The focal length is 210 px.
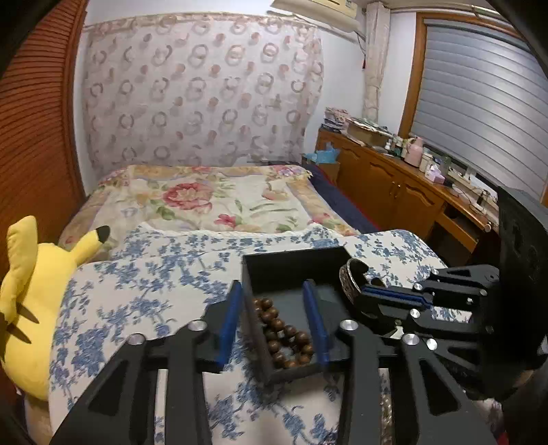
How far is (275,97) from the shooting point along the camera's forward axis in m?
1.700

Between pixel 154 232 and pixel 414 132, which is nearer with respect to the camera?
pixel 154 232

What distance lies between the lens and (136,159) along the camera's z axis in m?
1.571

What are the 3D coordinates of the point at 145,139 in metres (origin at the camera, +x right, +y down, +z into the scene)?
(-1.158, -0.845, 1.501)

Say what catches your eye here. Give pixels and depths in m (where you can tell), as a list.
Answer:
- bangle [349,280]
- floral bedspread [212,202]: 0.949 m
- black open box [294,263]: 0.246 m
- wooden sideboard [394,185]: 1.332 m
- brown wooden bead bracelet [284,332]
- yellow plush toy [30,291]

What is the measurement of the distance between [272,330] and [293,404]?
0.267 ft

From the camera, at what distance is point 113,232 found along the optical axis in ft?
2.041

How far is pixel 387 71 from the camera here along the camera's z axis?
4.663 ft

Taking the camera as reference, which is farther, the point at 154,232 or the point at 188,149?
the point at 188,149

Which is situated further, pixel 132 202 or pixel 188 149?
pixel 188 149

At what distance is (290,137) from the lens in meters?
1.985

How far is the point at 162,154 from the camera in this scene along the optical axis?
1661mm

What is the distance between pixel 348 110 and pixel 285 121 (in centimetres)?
78.4

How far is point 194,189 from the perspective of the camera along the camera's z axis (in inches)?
40.54

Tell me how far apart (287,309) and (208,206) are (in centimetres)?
77.9

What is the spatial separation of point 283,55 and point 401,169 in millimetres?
1469

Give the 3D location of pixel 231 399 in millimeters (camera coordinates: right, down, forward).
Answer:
(-39, 153, 145)

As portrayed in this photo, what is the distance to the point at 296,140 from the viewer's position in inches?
79.73
